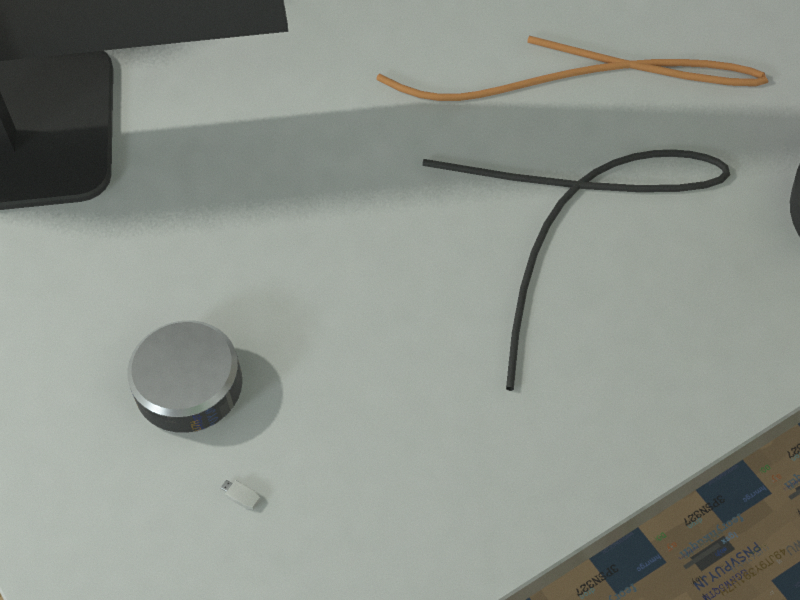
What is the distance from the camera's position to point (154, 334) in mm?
1209

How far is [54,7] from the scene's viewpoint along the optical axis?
1.240 metres

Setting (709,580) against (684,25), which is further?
(709,580)

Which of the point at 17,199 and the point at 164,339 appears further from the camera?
the point at 17,199

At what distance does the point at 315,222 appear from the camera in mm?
1301

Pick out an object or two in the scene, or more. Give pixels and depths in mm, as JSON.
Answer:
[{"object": "plug", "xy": [241, 494], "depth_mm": 1163}]

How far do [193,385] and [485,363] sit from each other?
0.227 meters

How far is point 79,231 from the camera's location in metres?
1.309

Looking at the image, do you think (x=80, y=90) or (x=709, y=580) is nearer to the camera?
(x=80, y=90)

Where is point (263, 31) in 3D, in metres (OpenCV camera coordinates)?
(-0.112, -0.221, 1.284)

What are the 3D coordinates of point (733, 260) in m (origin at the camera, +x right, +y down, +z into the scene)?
(0.268, -0.032, 1.258)

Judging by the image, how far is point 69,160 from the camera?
4.389 ft

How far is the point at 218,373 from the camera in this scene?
1.187 metres

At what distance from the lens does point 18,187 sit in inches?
52.17

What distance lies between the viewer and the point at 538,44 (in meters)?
1.387

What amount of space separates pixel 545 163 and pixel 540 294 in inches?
5.17

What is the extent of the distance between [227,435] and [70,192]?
0.892 ft

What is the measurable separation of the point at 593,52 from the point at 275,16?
29.1 cm
